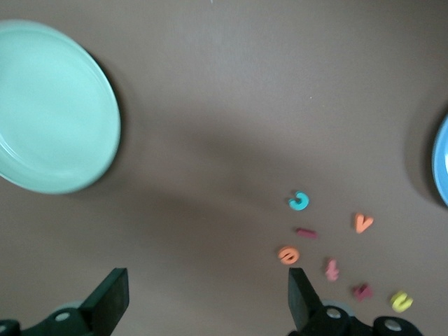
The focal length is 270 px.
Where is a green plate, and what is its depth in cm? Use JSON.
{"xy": [59, 115], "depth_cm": 34.4}
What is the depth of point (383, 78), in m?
0.325
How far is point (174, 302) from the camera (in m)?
0.424
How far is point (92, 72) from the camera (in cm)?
32.2
